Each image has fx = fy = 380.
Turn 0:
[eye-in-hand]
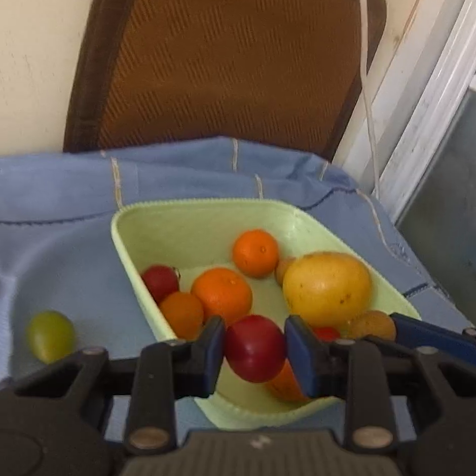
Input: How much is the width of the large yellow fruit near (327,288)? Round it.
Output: The large yellow fruit near (327,288): about 6 cm.
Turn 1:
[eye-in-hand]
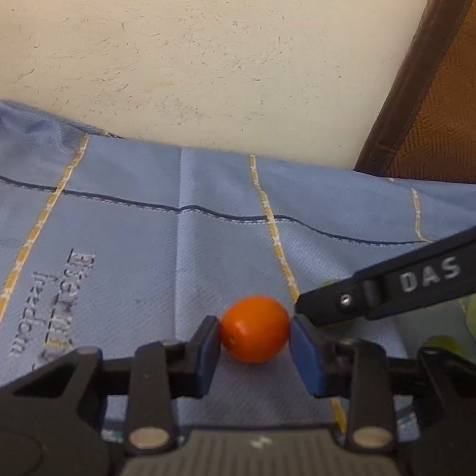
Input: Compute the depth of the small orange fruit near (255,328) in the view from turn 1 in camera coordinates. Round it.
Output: I'd say 15 cm.
